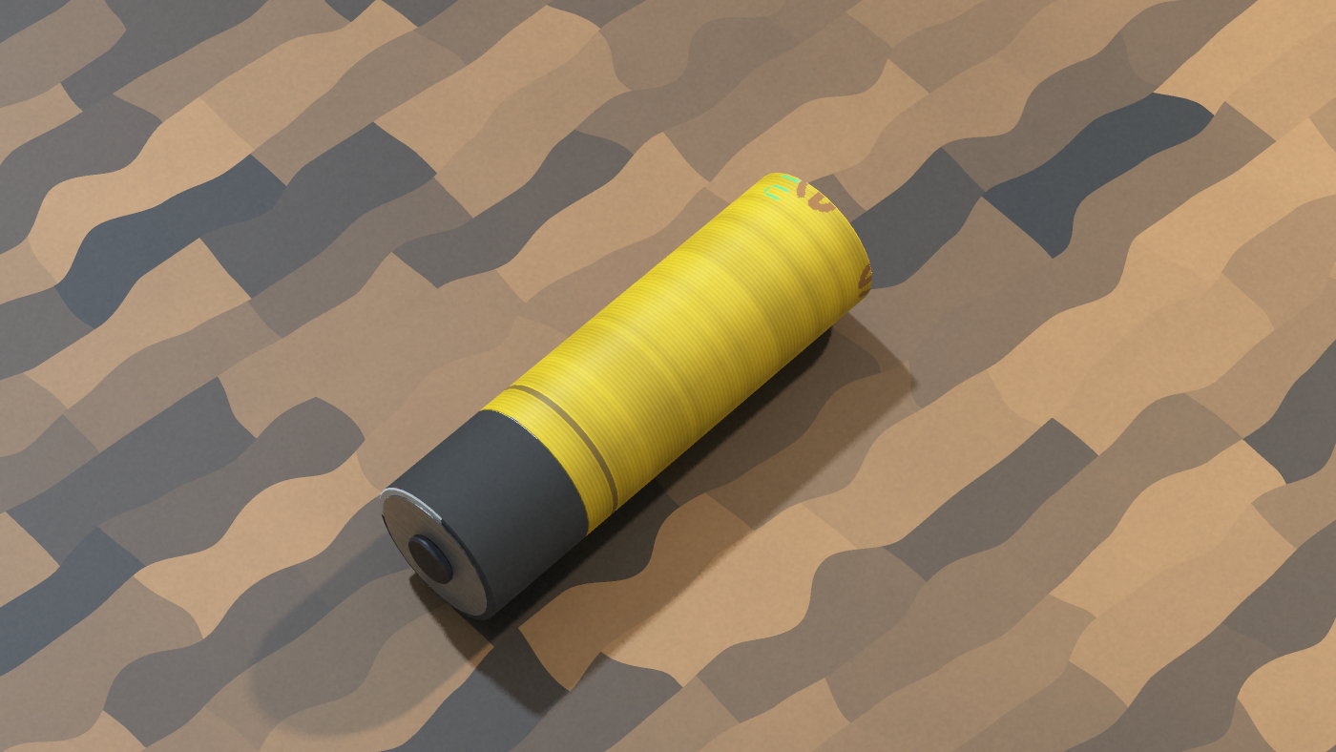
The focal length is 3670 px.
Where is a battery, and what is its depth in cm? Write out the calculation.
Location: (625, 395)
Edge pixels: (415, 571), (843, 215)
Size in pixels = sqrt((843 - 415)**2 + (571 - 215)**2) = 557 px
Real size ~ 7.3 cm
Depth = focal length * real size / size in pixels = 3670 * 7.3 / 557 = 48.1 cm
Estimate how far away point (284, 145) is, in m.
0.51
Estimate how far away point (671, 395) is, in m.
0.47
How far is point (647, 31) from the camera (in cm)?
52.3
